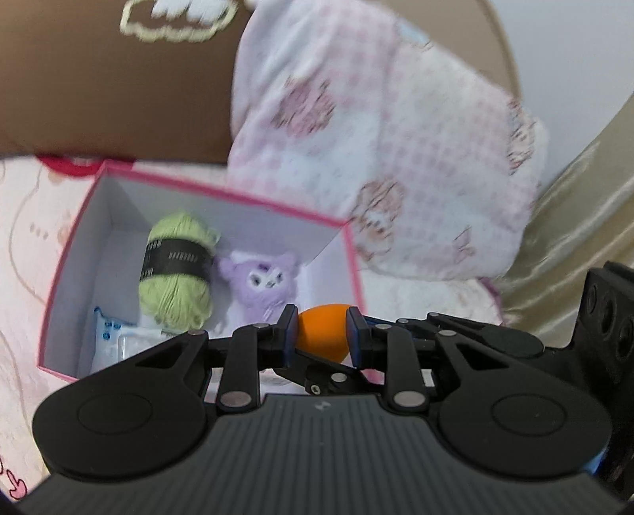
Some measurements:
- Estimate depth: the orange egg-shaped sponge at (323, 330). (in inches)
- Roughly 6.2 in
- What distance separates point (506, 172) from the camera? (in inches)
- Roughly 18.4 in
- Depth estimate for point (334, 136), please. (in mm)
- Roughly 353 mm
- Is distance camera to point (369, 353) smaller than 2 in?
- No
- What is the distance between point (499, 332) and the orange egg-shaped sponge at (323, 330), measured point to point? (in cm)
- Roughly 11.3 cm
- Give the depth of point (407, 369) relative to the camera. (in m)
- Roughly 0.072 m
